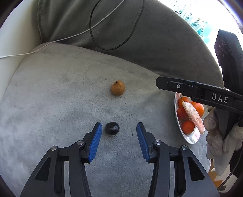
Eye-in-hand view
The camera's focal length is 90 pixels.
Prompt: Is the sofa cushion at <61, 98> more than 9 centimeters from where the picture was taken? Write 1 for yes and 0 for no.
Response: 1

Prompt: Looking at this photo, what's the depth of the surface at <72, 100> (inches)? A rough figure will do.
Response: I'd say 6 inches.

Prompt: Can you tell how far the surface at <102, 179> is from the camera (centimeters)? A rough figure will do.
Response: I'd say 11 centimeters.

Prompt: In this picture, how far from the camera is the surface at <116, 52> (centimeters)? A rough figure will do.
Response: It's about 24 centimeters away.

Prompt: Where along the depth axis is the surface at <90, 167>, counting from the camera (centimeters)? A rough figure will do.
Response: It's 12 centimeters away.

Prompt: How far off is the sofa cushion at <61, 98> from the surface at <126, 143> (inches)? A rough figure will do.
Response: Somewhere around 6 inches.

